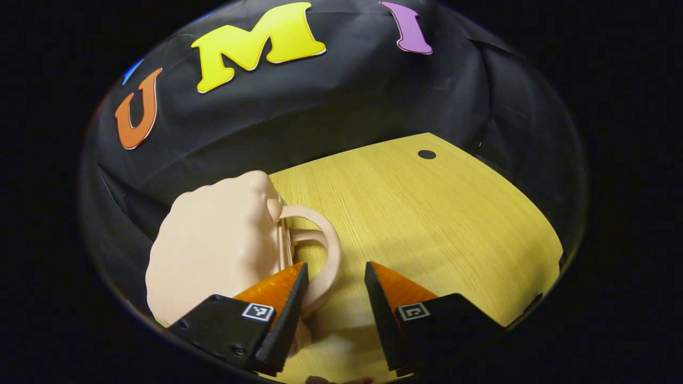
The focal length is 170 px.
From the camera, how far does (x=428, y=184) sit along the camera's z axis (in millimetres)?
345

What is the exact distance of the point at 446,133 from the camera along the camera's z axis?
1.754ft

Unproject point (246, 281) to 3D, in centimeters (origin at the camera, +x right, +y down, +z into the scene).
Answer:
(-7.6, 8.0, 10.2)

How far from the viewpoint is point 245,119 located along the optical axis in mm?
338

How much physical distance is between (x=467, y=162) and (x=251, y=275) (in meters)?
0.549

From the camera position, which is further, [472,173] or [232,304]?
[472,173]

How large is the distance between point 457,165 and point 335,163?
13.77 inches

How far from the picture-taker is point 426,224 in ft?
0.884

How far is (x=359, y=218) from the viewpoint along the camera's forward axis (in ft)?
1.017

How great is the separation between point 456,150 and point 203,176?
813 mm

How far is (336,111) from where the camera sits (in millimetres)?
397

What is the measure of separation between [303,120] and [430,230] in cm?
40.3

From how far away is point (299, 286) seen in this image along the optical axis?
0.101 m

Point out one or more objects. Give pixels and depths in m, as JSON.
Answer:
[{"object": "small pale pink suitcase", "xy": [213, 240], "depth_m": 0.127}, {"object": "wooden table", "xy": [427, 213], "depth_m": 0.287}]

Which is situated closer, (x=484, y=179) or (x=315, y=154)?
(x=484, y=179)

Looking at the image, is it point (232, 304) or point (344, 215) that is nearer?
point (232, 304)

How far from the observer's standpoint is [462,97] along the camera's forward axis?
42.7cm

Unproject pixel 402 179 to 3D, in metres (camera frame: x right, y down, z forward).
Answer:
(0.143, -0.037, 0.371)
